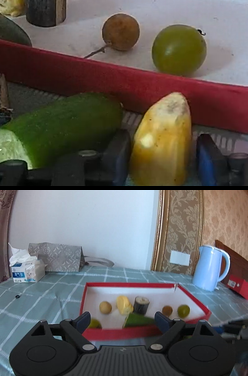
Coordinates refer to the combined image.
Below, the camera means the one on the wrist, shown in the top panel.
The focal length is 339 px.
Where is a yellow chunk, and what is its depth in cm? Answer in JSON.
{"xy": [162, 148], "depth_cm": 12.3}
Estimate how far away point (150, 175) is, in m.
0.12
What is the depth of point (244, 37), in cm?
28.4
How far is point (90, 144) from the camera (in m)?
0.15
